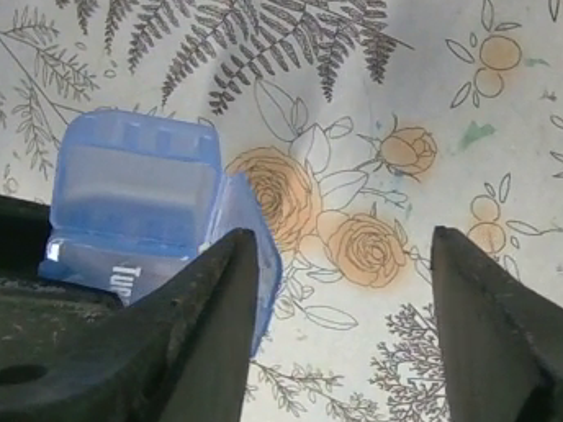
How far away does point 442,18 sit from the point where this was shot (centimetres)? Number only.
22.0
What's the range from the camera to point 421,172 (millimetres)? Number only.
236
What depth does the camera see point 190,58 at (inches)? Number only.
10.3
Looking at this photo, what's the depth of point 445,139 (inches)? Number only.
9.0
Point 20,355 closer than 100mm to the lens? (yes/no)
No.
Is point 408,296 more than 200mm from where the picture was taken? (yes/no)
Yes.
